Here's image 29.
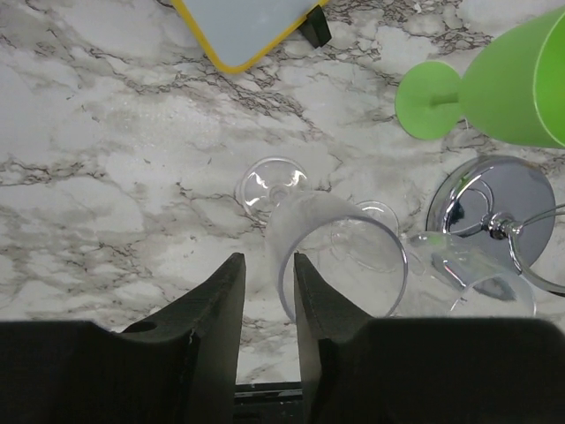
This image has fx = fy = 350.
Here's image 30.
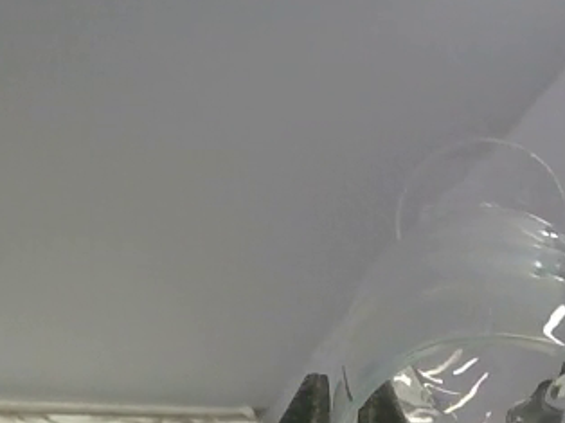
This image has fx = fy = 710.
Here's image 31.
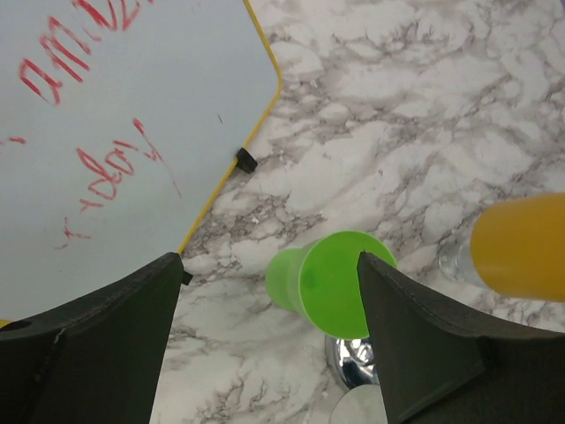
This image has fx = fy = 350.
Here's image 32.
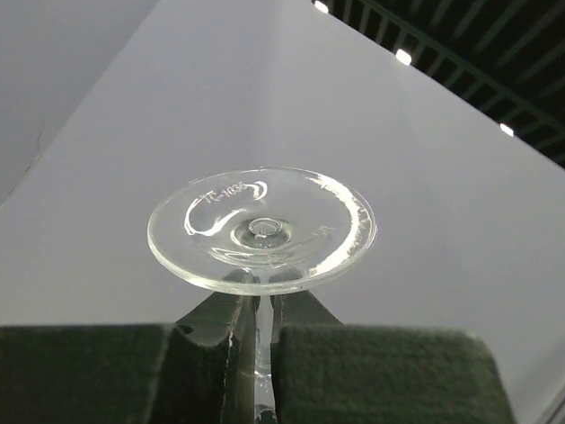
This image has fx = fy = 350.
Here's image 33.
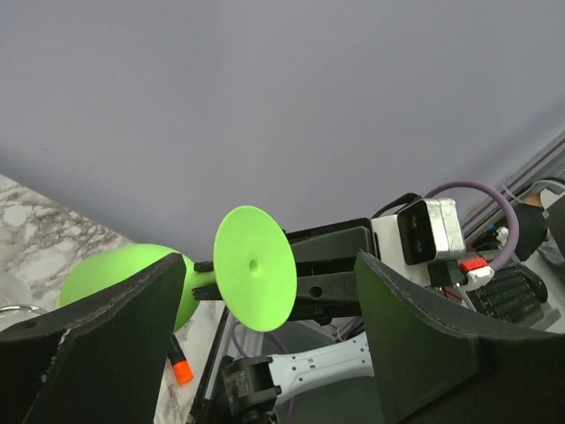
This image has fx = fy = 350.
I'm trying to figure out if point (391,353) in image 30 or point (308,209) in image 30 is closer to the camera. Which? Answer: point (391,353) in image 30
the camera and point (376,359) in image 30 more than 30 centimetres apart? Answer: nope
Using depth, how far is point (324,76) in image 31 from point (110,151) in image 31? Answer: around 31.2 centimetres
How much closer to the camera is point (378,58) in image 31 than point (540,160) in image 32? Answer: 9.5 centimetres
